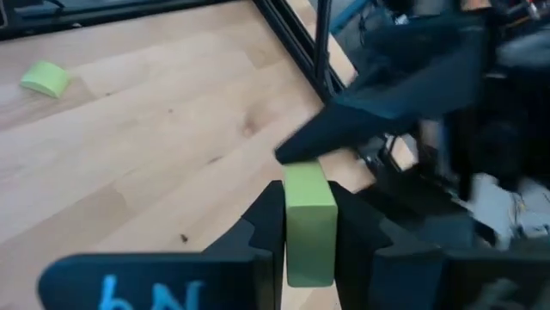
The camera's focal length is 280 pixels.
the light green block at pixel 307,219 depth estimate (inches): 3.2
nearer the camera, the spot at 432,117 or the spot at 260,107: spot at 432,117
depth order the spot at 156,214 vs the spot at 320,149 - farther: spot at 156,214
